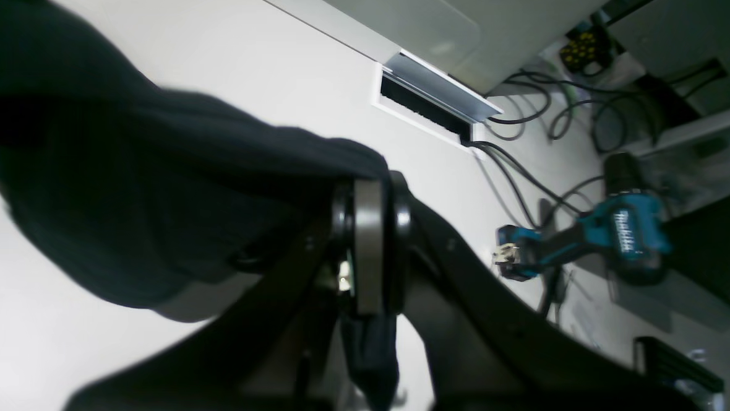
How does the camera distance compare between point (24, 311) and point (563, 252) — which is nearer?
point (24, 311)

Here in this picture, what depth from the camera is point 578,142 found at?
2.798 ft

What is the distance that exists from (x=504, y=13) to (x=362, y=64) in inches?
9.40

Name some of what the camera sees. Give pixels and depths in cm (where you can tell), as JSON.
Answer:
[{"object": "t-shirt", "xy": [133, 202]}, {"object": "teal cordless drill", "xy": [597, 235], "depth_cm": 45.0}, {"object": "table", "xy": [226, 59], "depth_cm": 43.3}]

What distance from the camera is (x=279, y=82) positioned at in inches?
18.16

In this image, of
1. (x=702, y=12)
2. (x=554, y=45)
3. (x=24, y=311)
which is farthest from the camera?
(x=554, y=45)

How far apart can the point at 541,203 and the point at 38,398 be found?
0.757 m

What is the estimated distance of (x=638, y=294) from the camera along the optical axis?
30.28 inches

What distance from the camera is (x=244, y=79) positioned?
43.7cm

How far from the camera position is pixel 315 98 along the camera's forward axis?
48.3 cm

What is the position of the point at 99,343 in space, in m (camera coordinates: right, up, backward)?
(-0.224, -0.117, -0.292)

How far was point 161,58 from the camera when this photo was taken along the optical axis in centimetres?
39.3

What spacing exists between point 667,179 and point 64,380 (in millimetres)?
1315

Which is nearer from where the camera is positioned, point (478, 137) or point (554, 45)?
point (478, 137)

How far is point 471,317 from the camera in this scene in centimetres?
6.1

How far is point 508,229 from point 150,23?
22.79 inches

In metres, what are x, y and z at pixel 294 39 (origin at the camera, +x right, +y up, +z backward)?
(-0.102, 0.241, -0.497)

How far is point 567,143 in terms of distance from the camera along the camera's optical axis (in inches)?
32.14
